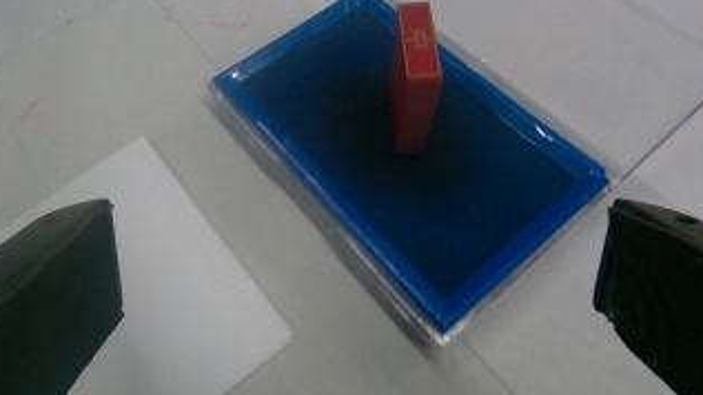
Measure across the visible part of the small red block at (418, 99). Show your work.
Physical span ~ 5.0 cm
Opposite edges: (418, 3), (418, 152)
Span in pixels = 152 - 3 = 149 px
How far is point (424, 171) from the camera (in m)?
0.17
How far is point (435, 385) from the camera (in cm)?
15.4
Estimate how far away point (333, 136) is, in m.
0.18
